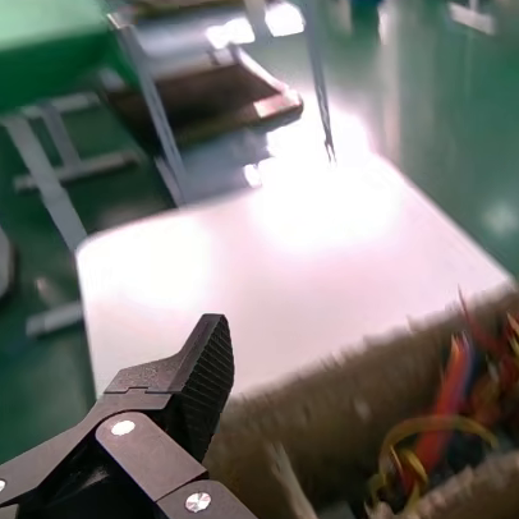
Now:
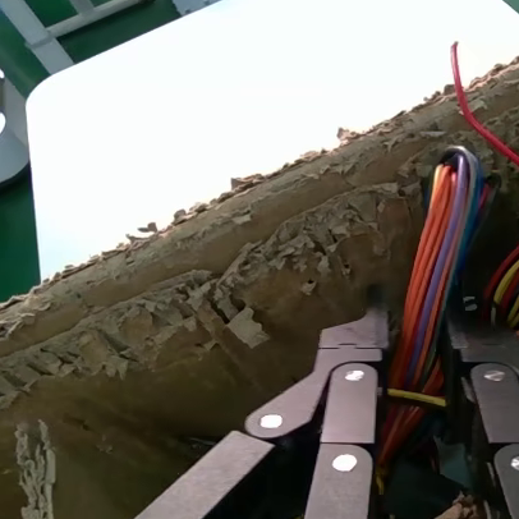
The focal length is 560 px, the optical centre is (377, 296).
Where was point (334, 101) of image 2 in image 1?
[329, 284]
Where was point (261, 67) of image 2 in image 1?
[273, 253]
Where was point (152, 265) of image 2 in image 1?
[327, 381]
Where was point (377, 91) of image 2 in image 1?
[361, 281]
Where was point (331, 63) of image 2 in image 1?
[327, 257]
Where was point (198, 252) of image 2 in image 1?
[346, 377]
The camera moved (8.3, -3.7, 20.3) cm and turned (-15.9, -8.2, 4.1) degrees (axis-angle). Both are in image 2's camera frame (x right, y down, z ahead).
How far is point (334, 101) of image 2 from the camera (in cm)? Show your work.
Match in image 1: (329, 284)
Lens distortion: small
Corrected for the turn = (329, 284) rotated by (15.9, 8.2, -4.1) degrees = (403, 124)
Parallax in x = 403 - 334 = 69 px
Pixels from centre = 403 - 377 = 26 px
Depth = (focal length × move right - pixels from centre × move ahead) / parallax = (560 × 8.3 - 26 × 20.3) / 69 = (4648 - 527.8) / 69 = 4120.2 / 69 = 59.7 cm
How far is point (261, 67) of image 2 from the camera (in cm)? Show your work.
Match in image 1: (273, 253)
Lens distortion: small
Corrected for the turn = (273, 253) rotated by (15.9, 8.2, -4.1) degrees = (342, 96)
Parallax in x = 342 - 261 = 81 px
Pixels from centre = 342 - 377 = -35 px
Depth = (focal length × move right - pixels from centre × move ahead) / parallax = (560 × 8.3 - (-35) × 20.3) / 81 = (4648 - (-710.5)) / 81 = 5358.5 / 81 = 66.2 cm
